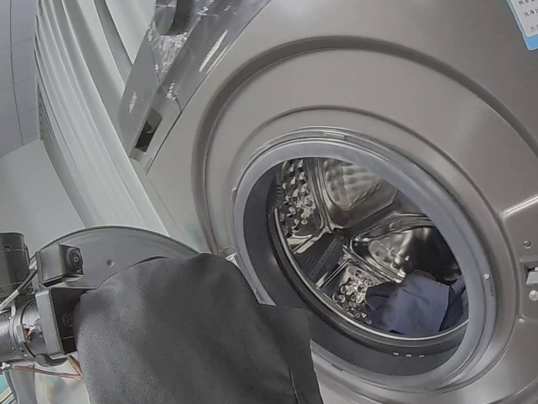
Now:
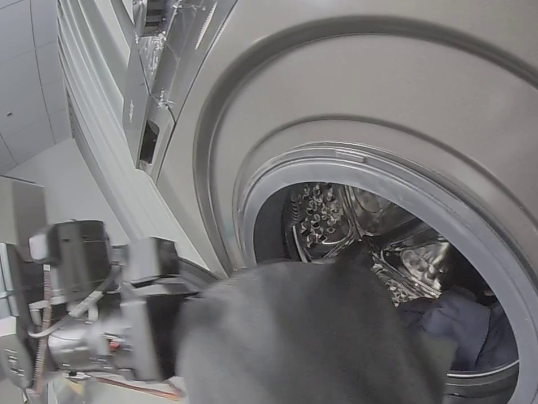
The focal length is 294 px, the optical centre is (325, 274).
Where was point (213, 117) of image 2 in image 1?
[218, 107]
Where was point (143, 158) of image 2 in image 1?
[138, 147]
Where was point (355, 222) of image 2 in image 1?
[326, 215]
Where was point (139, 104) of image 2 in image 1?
[144, 96]
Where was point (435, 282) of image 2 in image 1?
[400, 271]
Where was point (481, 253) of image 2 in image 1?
[430, 202]
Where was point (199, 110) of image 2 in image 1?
[206, 101]
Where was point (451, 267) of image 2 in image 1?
[414, 255]
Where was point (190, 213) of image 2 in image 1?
[179, 195]
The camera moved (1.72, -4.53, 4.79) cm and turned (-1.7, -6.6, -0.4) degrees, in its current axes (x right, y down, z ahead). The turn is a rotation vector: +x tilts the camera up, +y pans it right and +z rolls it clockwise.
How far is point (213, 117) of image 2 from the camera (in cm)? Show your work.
In image 1: (218, 107)
Lens distortion: too large to triangulate
Estimated depth ≈ 21.8 cm
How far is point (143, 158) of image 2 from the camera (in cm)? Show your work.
In image 1: (138, 147)
Lens distortion: too large to triangulate
Estimated depth ≈ 36.4 cm
